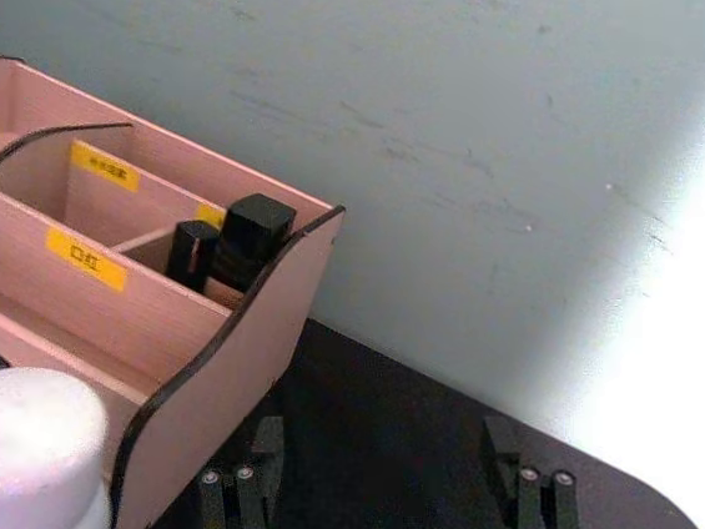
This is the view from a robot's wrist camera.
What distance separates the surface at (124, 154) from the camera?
About 35.3 cm.
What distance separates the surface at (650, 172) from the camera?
About 35.1 cm.
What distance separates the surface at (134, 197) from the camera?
About 30.5 cm.
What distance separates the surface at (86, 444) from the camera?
About 10.8 cm.
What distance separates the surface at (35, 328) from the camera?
About 26.8 cm.
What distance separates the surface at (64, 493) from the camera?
About 10.4 cm.
